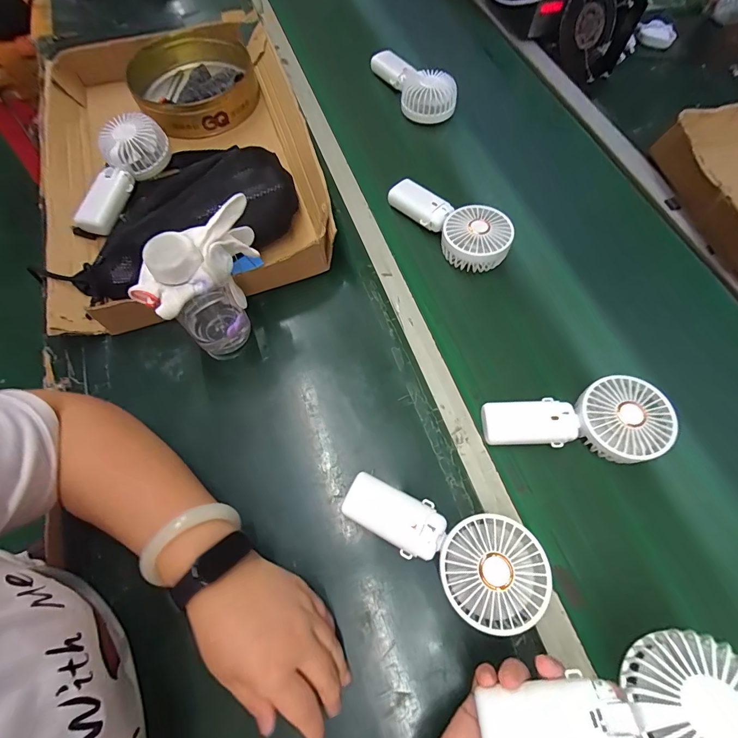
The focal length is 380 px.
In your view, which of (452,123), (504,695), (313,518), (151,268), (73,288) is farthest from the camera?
(452,123)

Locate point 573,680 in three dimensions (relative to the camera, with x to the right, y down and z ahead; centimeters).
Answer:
(14.4, 21.9, 26.7)

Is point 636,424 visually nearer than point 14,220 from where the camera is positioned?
Yes

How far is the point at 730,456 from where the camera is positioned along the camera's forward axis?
426mm

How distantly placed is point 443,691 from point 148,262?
1.433ft

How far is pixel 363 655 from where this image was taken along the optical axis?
0.331 metres

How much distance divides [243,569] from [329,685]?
4.30 inches

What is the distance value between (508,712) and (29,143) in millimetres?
1630

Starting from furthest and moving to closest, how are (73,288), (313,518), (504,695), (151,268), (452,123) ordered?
(452,123), (73,288), (313,518), (151,268), (504,695)

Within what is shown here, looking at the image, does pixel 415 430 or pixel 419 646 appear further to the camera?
pixel 415 430

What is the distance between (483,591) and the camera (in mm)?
311

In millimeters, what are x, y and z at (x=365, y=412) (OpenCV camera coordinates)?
(-4, 48, 420)

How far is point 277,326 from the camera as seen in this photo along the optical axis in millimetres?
469

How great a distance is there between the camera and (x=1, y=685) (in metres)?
0.189

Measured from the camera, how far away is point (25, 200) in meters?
1.258

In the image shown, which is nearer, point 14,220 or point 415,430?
point 415,430

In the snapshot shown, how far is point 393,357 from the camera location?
0.445 meters

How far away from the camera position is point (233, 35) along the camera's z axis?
627mm

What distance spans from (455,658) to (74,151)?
3.113 ft

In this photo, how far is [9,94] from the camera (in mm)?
927

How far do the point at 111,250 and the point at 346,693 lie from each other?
20.11 inches

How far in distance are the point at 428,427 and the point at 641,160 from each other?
22.12 inches

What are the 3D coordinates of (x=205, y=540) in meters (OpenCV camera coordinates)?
(-0.126, 0.132, 0.293)
